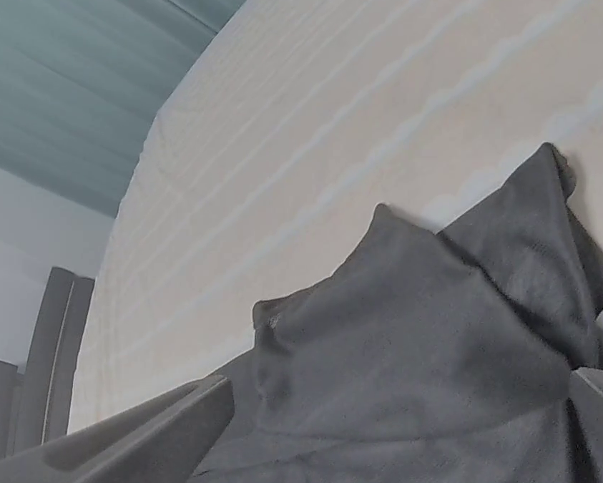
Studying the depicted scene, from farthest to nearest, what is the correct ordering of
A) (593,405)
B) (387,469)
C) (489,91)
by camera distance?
(489,91), (387,469), (593,405)

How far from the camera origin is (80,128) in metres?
1.873

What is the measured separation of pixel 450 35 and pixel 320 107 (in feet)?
0.507

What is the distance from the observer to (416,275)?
19.0 centimetres

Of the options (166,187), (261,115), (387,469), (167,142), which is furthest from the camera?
(167,142)

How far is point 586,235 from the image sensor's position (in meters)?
0.128

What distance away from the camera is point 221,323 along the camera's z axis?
1.216 ft

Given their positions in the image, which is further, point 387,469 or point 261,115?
point 261,115

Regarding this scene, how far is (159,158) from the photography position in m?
1.011

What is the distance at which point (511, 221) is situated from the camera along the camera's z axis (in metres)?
0.151

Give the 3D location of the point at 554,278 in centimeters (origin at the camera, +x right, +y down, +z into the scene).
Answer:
(10.0, 1.8, 12.7)

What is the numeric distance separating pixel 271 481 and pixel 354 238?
174 mm

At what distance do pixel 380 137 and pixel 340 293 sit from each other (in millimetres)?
120

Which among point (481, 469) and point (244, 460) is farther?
point (244, 460)

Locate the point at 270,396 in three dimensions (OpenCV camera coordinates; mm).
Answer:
(-24, 106, 254)

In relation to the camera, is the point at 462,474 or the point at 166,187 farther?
the point at 166,187

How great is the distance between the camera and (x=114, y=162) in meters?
2.097

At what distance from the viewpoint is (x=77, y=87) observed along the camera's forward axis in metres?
1.660

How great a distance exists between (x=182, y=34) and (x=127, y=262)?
112.0 cm

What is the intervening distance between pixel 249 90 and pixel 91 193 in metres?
2.146

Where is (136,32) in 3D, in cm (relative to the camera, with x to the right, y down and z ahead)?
(-75.6, -86.7, 144.6)

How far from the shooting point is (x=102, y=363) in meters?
0.750

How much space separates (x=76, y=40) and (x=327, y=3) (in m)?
1.548
